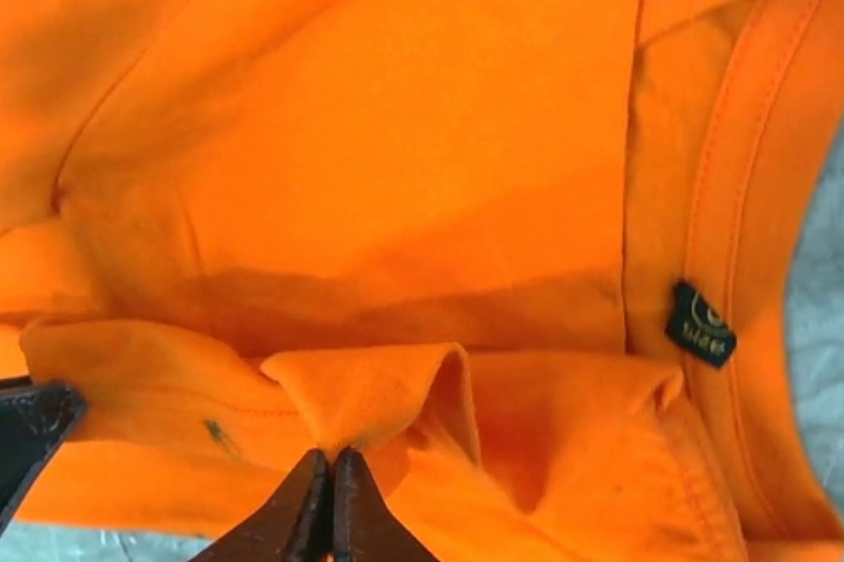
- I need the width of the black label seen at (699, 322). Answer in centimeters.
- 1.1 centimeters
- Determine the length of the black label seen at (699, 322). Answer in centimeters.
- It's about 1.9 centimeters long.
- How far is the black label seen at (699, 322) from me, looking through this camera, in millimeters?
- Looks like 159 millimeters.
